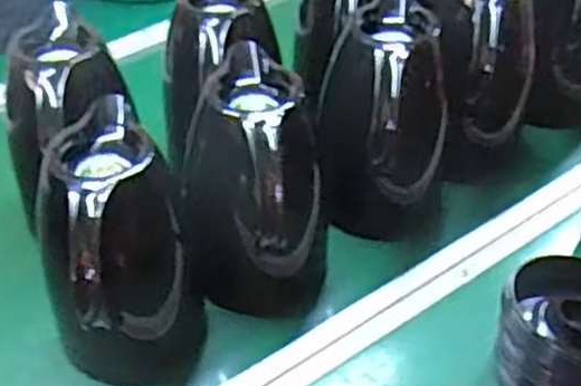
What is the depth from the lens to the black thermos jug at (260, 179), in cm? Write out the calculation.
Edge pixels: (239, 40), (282, 317)
Physical size across the line of sight: about 23.9 cm
Size in the image = sqrt((282 - 239)^2 + (317 - 40)^2) = 280 px
Focal length: about 810 px
Depth = focal length * physical size / size in the image = 810 * 23.9 / 280 = 69.1 cm
